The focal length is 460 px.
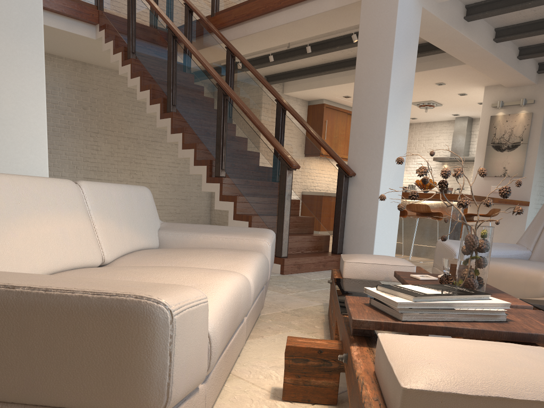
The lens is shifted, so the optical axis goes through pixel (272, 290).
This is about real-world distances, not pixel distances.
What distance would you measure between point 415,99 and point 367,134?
17.0 ft

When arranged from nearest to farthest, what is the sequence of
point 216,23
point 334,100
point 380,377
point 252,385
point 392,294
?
point 380,377
point 392,294
point 252,385
point 216,23
point 334,100

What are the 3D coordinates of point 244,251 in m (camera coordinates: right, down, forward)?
(-0.15, -0.21, 2.47)

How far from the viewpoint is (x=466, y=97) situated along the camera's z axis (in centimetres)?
876

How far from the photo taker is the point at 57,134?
7.96 metres

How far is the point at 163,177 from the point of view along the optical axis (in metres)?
9.53

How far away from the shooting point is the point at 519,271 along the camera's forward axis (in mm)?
2583

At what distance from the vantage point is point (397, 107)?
15.6 feet

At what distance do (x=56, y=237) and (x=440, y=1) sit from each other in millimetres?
4959

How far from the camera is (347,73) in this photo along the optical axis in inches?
325

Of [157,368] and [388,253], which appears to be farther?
[388,253]

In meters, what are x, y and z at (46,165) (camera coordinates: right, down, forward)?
(-1.23, -0.68, 2.52)

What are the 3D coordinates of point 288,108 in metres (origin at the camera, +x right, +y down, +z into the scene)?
(0.19, -2.15, 5.45)

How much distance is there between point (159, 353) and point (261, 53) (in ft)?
25.5

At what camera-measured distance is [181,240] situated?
2833mm

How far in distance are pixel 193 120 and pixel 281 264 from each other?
2168 millimetres

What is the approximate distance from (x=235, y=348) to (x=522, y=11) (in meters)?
5.88

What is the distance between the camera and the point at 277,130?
18.4 feet

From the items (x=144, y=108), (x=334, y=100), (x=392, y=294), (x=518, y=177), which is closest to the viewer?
(x=392, y=294)

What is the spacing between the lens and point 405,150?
16.4 ft

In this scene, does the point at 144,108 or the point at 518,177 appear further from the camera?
the point at 144,108

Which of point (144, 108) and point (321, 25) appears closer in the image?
point (321, 25)

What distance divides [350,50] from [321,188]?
3.23 m
